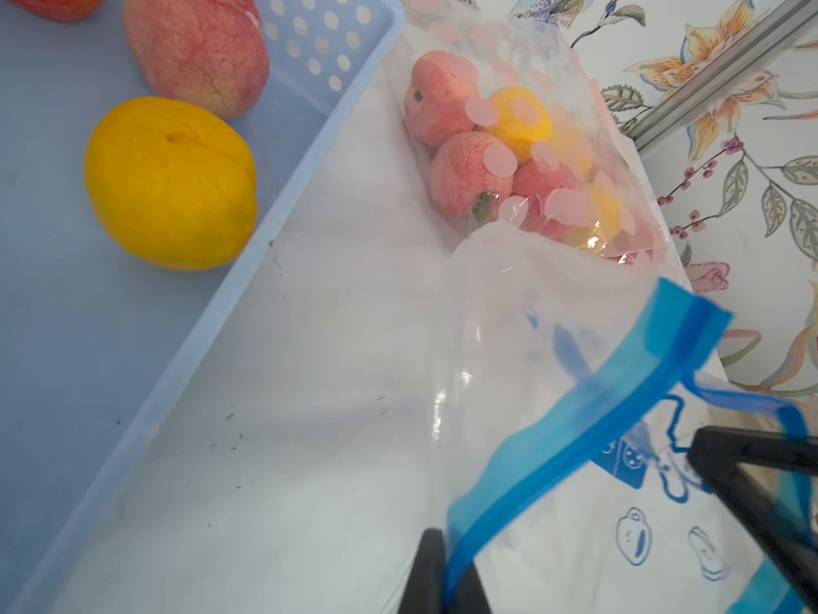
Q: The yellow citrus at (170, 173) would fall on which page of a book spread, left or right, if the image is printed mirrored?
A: right
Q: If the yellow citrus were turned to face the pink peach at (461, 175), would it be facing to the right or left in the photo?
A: right
